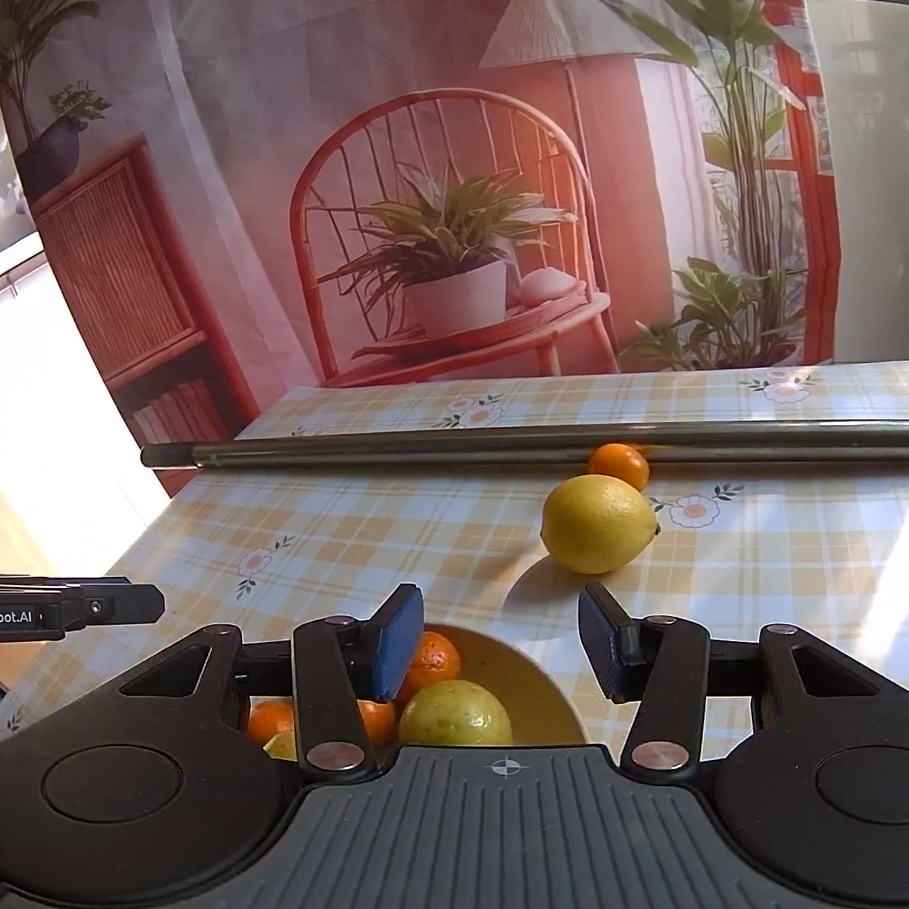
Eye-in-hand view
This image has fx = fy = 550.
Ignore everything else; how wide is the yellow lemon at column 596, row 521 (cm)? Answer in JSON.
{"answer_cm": 5.7}
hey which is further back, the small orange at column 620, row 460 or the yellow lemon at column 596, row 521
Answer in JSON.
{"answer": "small orange"}
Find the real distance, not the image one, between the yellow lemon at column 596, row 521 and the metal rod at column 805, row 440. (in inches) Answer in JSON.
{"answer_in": 6.3}
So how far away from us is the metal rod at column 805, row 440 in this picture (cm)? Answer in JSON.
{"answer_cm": 32.1}
